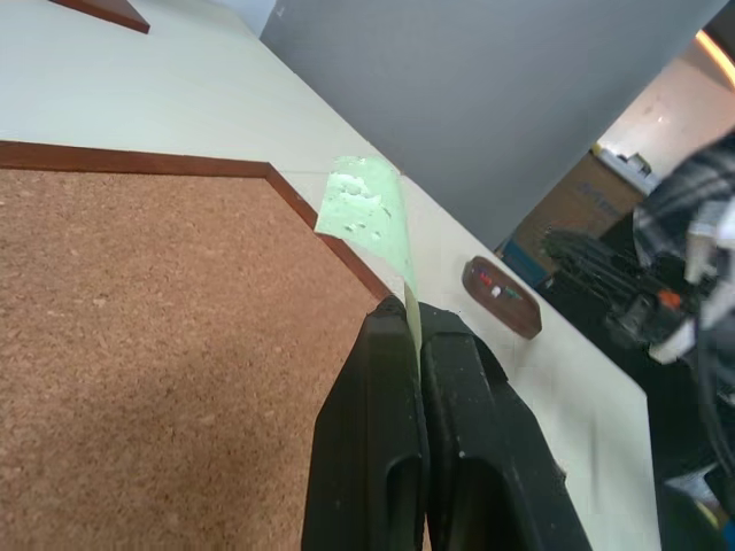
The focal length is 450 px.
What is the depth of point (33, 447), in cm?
12.4
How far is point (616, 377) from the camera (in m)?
0.508
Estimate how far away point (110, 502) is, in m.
0.125
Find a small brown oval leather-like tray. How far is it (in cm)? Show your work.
Pixel: (519, 316)
Edge pixels: (465, 266), (541, 329)
Apparent size = sqrt((541 - 465)^2 + (329 - 266)^2) = 99 px
Actual size: about 9.6 cm
Depth = focal length * actual size / apparent size = 450 * 9.6 / 99 = 43.6 cm
